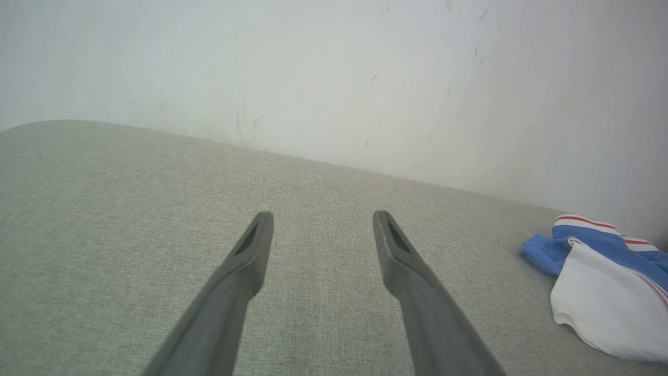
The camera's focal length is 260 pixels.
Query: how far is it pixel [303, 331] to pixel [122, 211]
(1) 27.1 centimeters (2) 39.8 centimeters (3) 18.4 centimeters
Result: 3
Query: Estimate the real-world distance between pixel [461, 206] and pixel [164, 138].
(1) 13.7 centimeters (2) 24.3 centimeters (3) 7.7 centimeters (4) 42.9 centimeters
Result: 4
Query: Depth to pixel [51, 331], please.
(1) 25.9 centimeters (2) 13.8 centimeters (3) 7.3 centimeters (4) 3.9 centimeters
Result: 2
